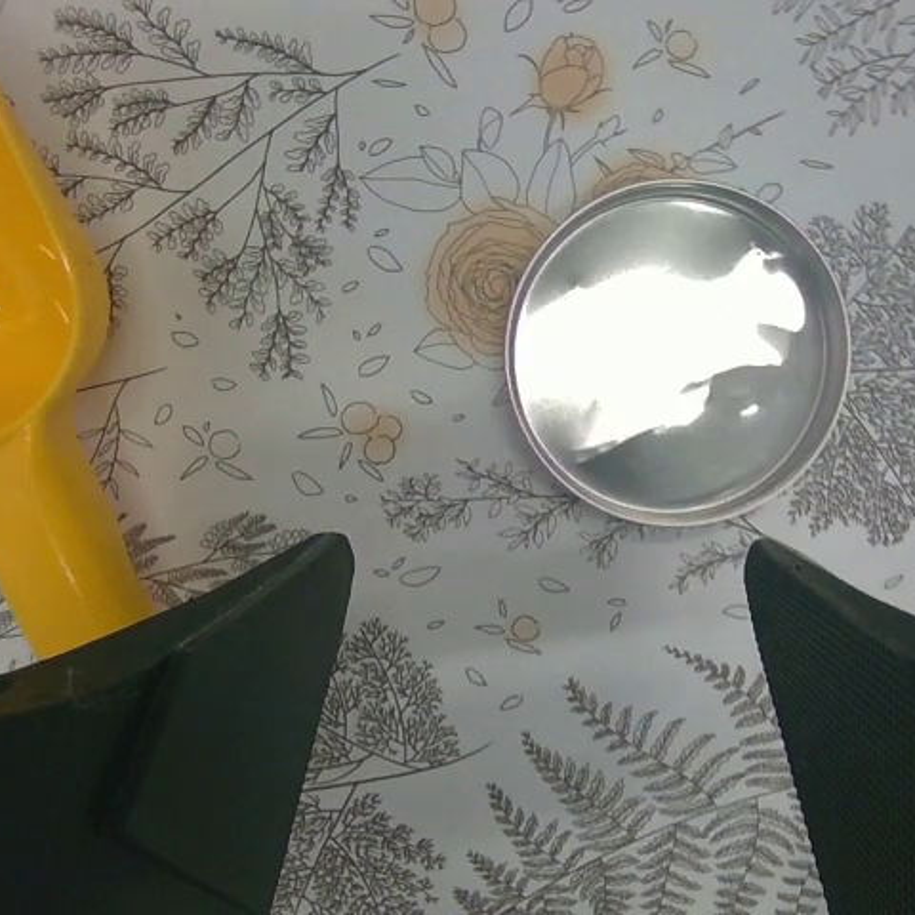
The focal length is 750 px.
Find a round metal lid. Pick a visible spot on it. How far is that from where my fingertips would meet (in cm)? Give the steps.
Where the fingertips would meet: pixel (542, 555), depth ~ 14.9 cm
Round metal lid: pixel (675, 347), depth ~ 19.8 cm
Ahead = object depth - fingertip depth = 19.8 - 14.9 = 4.9 cm
Right of the fingertips ~ 3.5 cm
Down from the fingertips ~ -4.9 cm
Distance = sqrt(ahead**2 + right**2 + down**2) = sqrt(4.9**2 + 3.5**2 + (-4.9)**2) = 7.8 cm
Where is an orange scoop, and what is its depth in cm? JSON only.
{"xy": [33, 309], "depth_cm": 17.5}
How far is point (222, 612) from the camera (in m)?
0.10
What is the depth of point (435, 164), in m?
0.19
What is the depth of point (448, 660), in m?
0.20
